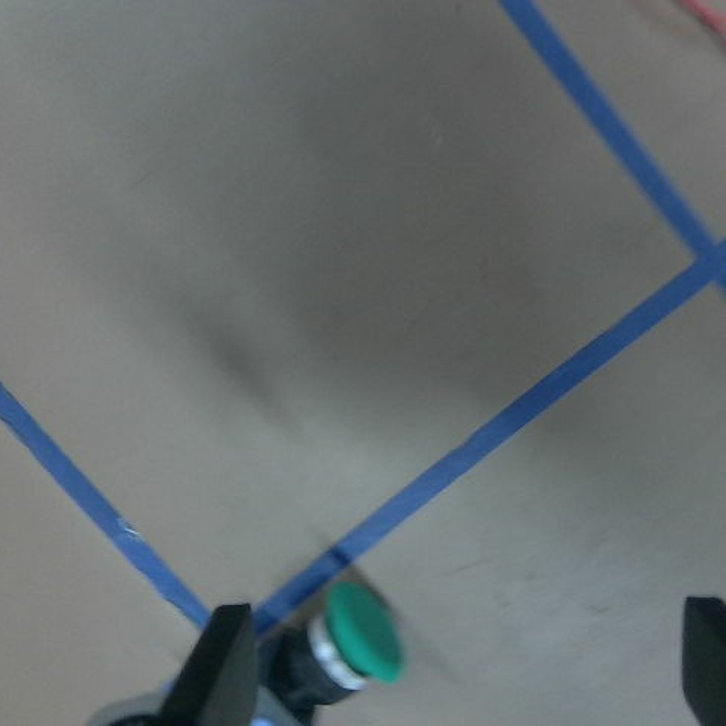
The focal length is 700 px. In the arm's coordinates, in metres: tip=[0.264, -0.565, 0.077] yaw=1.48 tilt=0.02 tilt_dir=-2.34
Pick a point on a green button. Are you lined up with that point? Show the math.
Green button: at (362, 628)
Where the gripper would land: (448, 501)
Error right in the picture ≈ -0.031 m
Error up in the picture ≈ -0.044 m
Picture right, in the arm's axes = (cos(yaw), sin(yaw)) = (cos(1.48), sin(1.48)) = (0.091, 0.996)
Picture up, in the arm's axes = (-sin(yaw), cos(yaw)) = (-0.996, 0.091)
Move = error right × picture right + error up × picture up = -0.031 × (0.091, 0.996) + (-0.044) × (-0.996, 0.091) = (0.041, -0.035) m
Goal = tip + move = (0.264, -0.565) + (0.041, -0.035) = (0.305, -0.600) m
Distance to move = √(0.041² + (-0.035)²) = 0.054 m
Lined up (within 0.02 m)? 0.054 ≥ 0.02, so no
